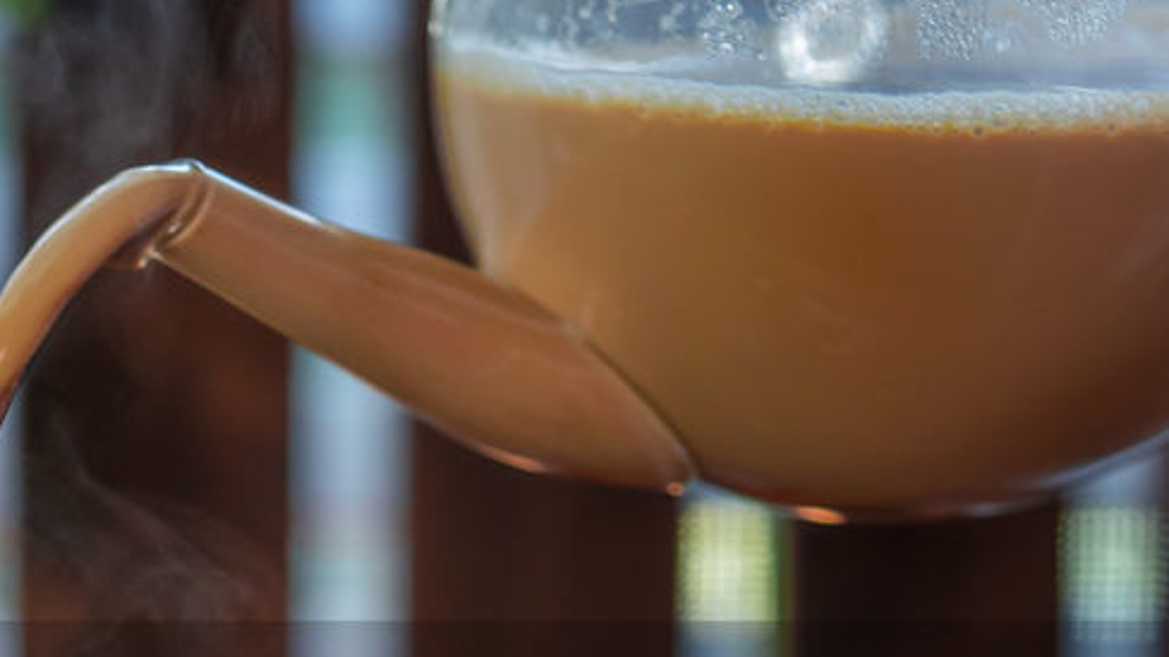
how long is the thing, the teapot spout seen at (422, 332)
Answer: I'd say 76 mm.
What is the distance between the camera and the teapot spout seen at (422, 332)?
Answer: About 691 mm.
